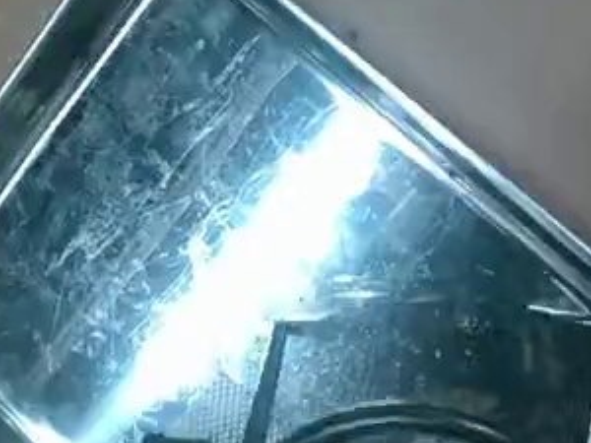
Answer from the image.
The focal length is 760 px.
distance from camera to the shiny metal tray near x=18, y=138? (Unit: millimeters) 292 mm
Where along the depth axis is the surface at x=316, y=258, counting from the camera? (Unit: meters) 0.271 m
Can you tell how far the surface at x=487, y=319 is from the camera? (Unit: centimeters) 25.7 cm
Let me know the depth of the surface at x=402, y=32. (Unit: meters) 0.260 m
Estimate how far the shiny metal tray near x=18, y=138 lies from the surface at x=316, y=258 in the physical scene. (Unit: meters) 0.124 m
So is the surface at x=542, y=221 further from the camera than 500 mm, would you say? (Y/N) N
